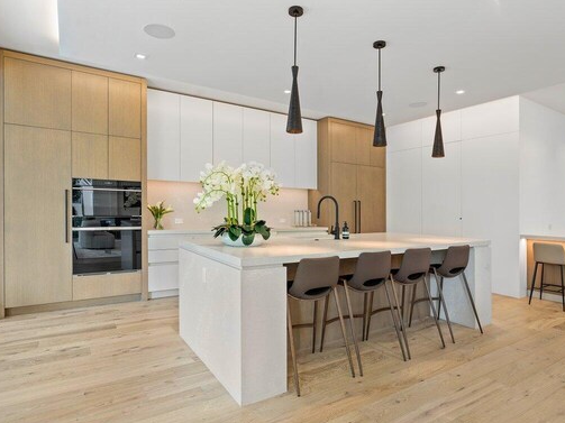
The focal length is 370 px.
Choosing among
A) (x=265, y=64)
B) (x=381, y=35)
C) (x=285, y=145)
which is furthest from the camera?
(x=285, y=145)

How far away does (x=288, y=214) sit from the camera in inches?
256

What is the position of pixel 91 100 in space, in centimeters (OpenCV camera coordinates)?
(-224, -130, 439)

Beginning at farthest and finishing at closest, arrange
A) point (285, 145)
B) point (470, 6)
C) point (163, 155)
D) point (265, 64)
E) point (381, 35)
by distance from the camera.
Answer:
point (285, 145) → point (163, 155) → point (265, 64) → point (381, 35) → point (470, 6)

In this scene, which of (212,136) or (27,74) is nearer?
(27,74)

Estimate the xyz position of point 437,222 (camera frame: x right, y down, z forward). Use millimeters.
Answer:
(2601, 190, 6067)

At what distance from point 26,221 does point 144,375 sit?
2.52m

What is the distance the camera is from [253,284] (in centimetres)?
226

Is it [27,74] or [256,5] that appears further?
[27,74]

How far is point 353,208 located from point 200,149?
286 cm

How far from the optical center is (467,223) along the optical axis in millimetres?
5610

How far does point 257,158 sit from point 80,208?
2.63m

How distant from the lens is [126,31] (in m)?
3.40

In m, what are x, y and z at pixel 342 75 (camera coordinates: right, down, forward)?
(0.71, -1.60, 4.33)

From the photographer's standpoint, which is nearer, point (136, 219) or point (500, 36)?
point (500, 36)

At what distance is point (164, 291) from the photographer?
4.92m

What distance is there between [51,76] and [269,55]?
8.08ft

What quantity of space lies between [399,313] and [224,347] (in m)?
1.61

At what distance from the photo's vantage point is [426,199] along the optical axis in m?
6.26

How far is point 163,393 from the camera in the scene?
94.0 inches

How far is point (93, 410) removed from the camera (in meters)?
2.19

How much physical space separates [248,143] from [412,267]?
139 inches

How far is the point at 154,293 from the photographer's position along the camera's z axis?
4851 mm
